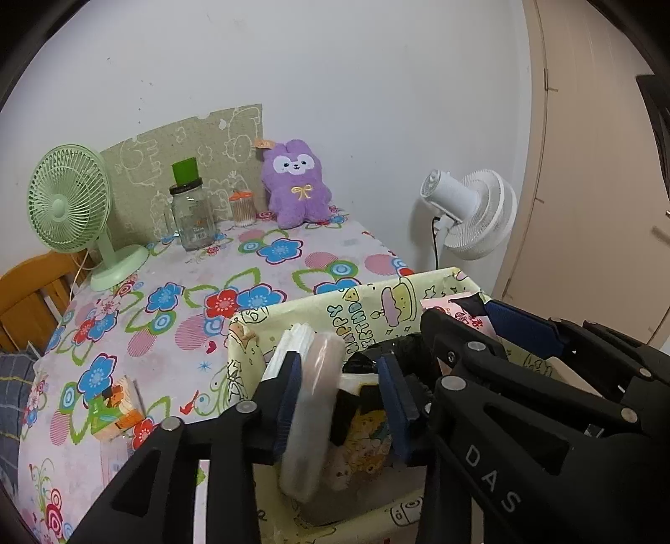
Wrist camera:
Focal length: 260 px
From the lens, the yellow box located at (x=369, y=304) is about 19.6cm away.
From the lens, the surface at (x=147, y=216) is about 49.8cm away.
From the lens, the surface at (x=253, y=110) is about 46.6cm away.
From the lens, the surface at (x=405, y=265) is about 39.5cm away.
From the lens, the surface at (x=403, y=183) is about 71.9cm away.
